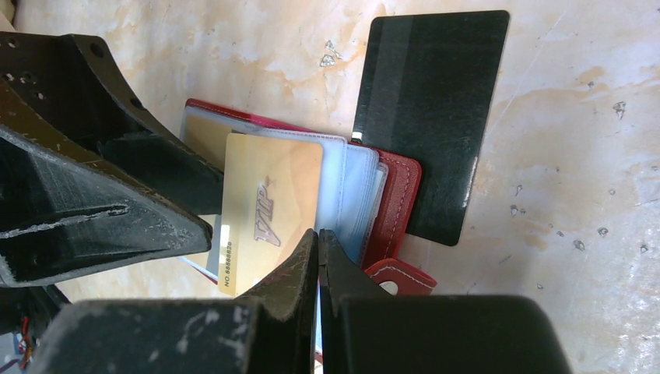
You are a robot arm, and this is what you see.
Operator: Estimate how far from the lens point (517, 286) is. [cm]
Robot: ~11.6 centimetres
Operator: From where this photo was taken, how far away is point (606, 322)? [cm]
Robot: ~10.3 centimetres
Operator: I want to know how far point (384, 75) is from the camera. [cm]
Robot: ~14.0 centimetres
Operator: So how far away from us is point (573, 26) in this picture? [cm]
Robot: ~10.4 centimetres
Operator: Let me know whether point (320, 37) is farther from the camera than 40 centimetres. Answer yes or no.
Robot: No
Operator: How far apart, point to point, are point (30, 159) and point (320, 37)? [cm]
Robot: ~13.1 centimetres
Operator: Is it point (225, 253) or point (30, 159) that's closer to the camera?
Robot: Point (30, 159)
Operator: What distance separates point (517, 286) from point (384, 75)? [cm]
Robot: ~9.4 centimetres
